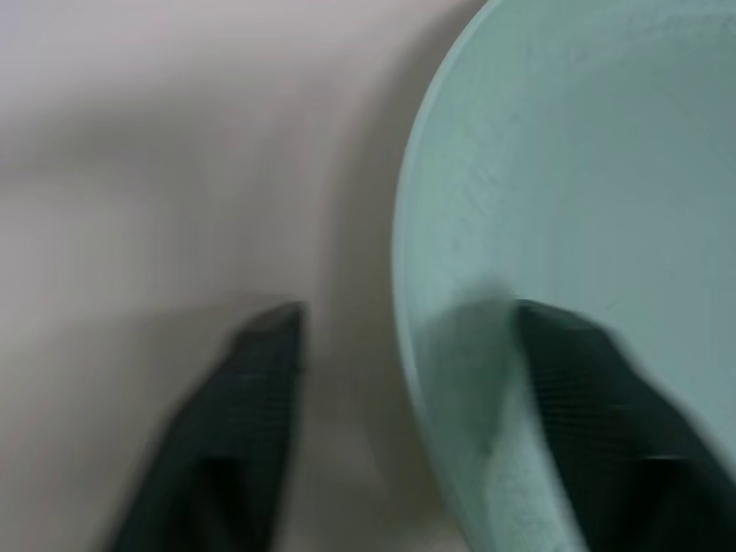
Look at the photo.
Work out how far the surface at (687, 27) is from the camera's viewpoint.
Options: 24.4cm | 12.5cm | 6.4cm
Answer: 12.5cm
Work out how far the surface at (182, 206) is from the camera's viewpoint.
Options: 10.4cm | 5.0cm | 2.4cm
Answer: 10.4cm
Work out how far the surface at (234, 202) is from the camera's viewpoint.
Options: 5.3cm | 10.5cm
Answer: 10.5cm
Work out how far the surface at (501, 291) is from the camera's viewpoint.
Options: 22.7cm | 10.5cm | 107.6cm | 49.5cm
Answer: 10.5cm
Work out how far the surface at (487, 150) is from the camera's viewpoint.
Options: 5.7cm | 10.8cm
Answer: 10.8cm
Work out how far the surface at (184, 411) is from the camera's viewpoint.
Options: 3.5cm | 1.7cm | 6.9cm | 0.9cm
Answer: 6.9cm
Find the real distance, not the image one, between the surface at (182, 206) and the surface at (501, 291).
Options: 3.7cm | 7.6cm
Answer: 7.6cm
